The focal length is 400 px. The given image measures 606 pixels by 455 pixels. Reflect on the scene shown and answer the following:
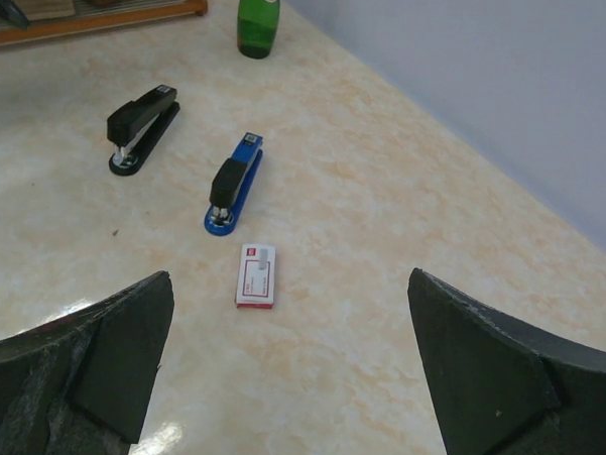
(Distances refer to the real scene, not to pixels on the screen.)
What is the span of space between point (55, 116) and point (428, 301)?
55.8cm

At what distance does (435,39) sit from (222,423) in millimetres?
641

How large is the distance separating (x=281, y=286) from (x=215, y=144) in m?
0.230

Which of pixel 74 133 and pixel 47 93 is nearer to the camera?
pixel 74 133

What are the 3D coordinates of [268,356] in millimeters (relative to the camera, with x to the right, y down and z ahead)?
(-34, 128, 389)

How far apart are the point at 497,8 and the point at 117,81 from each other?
1.845 ft

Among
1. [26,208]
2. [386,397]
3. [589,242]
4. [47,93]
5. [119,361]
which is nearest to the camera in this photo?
[119,361]

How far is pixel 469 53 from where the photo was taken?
62.1cm

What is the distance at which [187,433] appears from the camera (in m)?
0.336

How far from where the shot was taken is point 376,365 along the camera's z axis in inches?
16.03

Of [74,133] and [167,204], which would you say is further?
[74,133]

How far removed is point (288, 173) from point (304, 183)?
0.026m

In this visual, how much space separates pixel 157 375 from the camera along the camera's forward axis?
35.8 centimetres

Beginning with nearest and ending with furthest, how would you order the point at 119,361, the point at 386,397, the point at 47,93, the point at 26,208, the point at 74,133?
the point at 119,361 → the point at 386,397 → the point at 26,208 → the point at 74,133 → the point at 47,93

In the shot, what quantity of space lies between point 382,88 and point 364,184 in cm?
25.5

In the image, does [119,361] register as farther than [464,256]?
No

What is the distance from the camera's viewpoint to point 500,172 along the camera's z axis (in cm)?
64.6

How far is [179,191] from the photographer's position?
0.486 metres

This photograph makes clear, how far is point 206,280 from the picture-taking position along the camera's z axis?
42.3cm

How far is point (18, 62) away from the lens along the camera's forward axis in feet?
1.836

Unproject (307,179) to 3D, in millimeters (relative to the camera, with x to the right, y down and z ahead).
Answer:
(5, -66, 542)

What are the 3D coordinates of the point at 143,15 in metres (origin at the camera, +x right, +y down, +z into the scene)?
(-0.268, -0.356, 0.657)

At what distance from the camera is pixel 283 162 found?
55.2 cm
